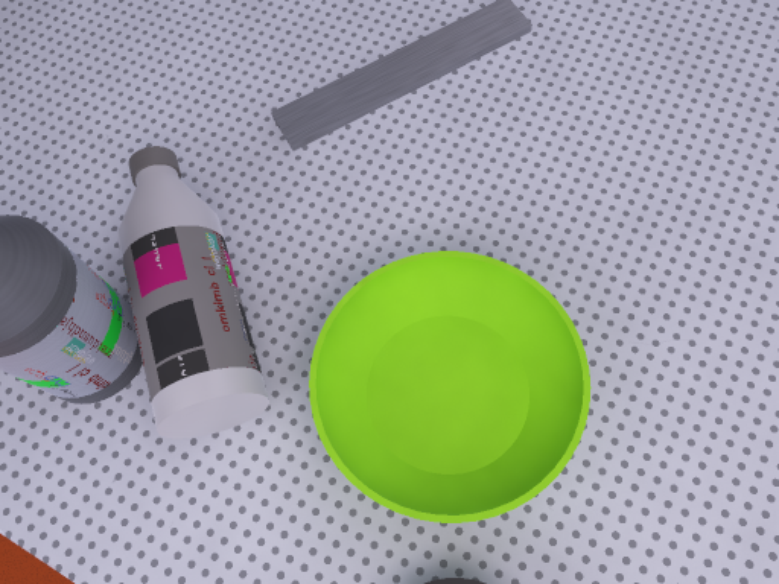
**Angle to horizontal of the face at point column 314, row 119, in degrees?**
0

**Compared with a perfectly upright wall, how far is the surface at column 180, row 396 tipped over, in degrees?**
75

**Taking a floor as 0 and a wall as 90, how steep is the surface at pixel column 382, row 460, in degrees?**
40

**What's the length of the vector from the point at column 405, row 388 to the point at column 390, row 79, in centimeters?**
22

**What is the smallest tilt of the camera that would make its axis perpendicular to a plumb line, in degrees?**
67

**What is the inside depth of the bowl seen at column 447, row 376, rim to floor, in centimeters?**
3

